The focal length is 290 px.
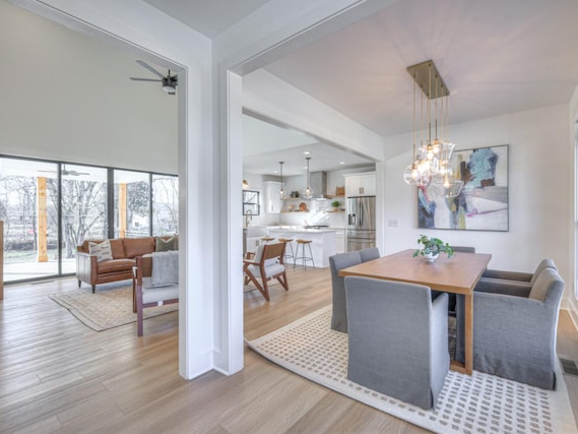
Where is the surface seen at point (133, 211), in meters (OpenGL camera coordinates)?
(-3.84, 0.13, -7.33)

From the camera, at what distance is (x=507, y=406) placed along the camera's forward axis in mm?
1804

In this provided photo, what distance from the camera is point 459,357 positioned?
2.28 m

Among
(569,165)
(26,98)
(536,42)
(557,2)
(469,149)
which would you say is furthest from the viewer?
(26,98)

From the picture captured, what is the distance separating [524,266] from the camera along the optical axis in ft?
13.4

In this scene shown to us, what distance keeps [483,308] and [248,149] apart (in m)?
5.84

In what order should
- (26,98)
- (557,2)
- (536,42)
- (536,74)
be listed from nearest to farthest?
(557,2) → (536,42) → (536,74) → (26,98)

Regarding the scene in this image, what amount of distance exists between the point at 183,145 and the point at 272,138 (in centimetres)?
421

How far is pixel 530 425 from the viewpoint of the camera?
5.37 ft

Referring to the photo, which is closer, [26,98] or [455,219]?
[455,219]

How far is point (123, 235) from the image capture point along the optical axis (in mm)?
7114

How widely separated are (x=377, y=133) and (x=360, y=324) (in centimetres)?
401

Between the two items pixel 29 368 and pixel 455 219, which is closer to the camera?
pixel 29 368

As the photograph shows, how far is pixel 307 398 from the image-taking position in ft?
6.43

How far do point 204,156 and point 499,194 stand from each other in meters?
4.24

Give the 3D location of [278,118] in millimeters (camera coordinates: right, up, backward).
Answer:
(-107, 1074, -3185)

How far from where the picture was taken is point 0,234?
452cm

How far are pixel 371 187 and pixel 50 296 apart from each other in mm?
6791

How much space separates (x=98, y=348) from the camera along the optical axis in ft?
9.14

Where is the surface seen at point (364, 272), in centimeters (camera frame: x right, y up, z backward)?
(63, -46, -242)

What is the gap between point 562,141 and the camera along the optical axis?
3.82m

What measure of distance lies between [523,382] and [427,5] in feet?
8.93
